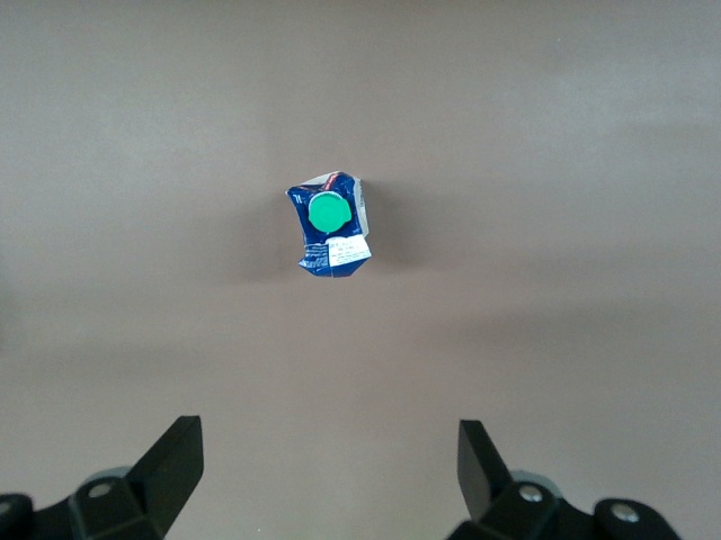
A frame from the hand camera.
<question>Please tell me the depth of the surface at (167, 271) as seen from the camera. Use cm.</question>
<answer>Its depth is about 56.4 centimeters.</answer>
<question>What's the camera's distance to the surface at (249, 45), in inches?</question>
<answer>Around 20.1 inches.</answer>
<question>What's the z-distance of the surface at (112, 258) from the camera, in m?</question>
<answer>Roughly 0.559 meters from the viewpoint.</answer>
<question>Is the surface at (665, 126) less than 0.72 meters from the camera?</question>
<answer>yep</answer>
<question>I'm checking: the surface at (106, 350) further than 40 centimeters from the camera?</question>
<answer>yep</answer>
